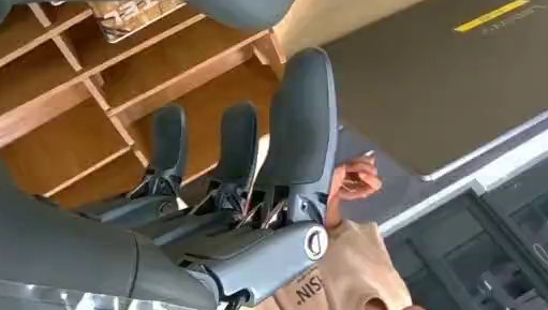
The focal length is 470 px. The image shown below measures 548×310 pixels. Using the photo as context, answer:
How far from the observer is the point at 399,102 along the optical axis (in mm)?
340

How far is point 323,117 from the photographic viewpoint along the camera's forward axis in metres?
0.13

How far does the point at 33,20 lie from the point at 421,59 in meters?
0.29

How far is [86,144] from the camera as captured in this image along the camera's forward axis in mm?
288

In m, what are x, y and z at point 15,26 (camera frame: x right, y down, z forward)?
(-0.130, -0.065, 0.233)

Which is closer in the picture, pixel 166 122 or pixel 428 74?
pixel 166 122

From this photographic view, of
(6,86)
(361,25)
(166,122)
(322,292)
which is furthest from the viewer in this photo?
(322,292)

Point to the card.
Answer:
[134,11]

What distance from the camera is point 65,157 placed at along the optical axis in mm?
287

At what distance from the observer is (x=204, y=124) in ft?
1.03

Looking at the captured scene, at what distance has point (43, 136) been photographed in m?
0.30

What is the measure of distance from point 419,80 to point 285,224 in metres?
0.27

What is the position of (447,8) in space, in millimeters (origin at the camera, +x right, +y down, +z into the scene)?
(178, -151, 468)

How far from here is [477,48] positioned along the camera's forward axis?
0.37 m

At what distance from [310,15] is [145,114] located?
0.22 metres

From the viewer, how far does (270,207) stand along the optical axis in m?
0.13

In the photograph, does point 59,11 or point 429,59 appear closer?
point 59,11

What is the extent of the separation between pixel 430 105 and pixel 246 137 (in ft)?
0.65
